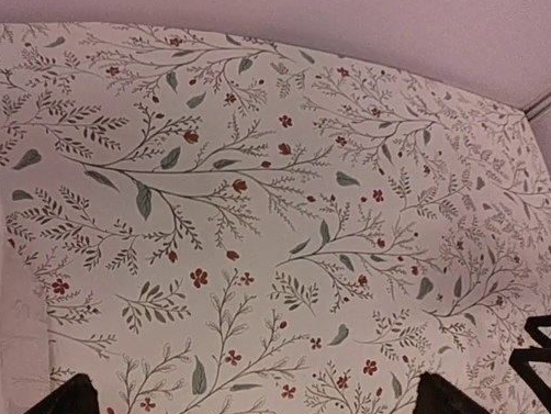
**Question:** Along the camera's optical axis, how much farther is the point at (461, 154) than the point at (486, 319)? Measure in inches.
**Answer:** Roughly 4.1in.

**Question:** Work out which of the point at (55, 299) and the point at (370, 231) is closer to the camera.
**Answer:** The point at (55, 299).

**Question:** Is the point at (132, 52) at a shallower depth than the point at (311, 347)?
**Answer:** No.

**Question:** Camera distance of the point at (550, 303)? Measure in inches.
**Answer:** Roughly 19.8in.

